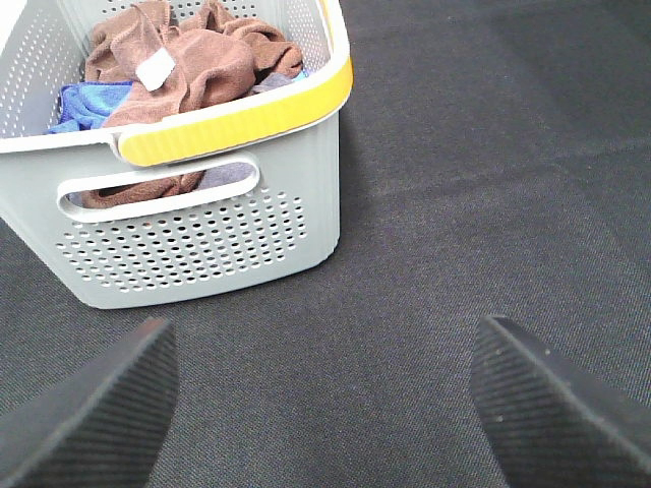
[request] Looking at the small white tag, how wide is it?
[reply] roughly 3.5 cm
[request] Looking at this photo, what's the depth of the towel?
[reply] Close to 49.3 cm.
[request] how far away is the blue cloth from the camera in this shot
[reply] 47.4 cm, roughly.
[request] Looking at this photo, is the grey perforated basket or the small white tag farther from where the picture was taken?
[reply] It would be the small white tag.
